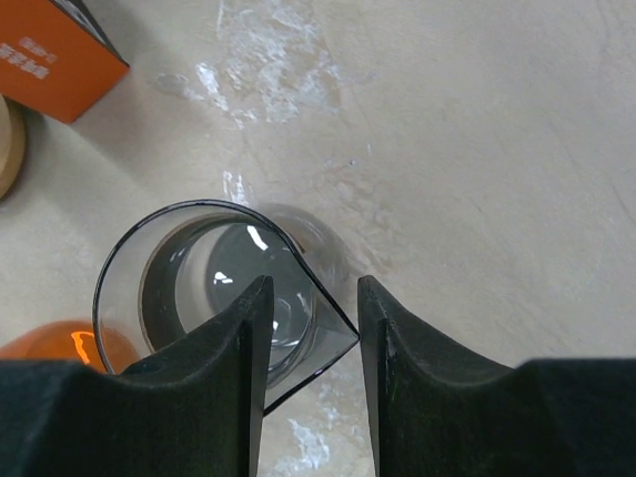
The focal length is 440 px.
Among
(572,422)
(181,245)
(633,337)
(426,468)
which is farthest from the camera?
(633,337)

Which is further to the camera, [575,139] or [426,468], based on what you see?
[575,139]

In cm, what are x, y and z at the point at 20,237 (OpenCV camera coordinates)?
(-18.9, 0.0, 27.4)

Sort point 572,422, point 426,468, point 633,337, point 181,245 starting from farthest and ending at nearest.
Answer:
point 633,337 > point 181,245 > point 426,468 > point 572,422

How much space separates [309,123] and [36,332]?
0.210 meters

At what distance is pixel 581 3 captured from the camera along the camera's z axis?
0.832ft

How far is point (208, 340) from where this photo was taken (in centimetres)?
9.0

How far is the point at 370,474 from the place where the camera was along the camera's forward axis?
0.850 ft

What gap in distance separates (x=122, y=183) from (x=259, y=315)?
203 millimetres

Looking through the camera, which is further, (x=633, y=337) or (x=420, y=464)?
(x=633, y=337)

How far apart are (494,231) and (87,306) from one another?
253mm

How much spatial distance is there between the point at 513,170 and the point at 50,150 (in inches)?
11.25

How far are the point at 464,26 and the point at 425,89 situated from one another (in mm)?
45

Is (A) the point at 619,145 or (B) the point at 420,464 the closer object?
(B) the point at 420,464

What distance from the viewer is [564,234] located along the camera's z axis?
253mm

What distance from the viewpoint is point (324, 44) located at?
0.263m

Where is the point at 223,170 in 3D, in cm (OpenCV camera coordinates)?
(-5.8, -4.2, 26.6)

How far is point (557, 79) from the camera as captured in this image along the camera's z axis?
25.4cm

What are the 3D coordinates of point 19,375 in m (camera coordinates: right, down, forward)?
(-0.024, 0.011, 0.034)

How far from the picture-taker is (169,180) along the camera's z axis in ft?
0.881

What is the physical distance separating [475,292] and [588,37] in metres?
0.164

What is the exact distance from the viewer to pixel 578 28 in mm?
254

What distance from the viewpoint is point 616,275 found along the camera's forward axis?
0.822 ft
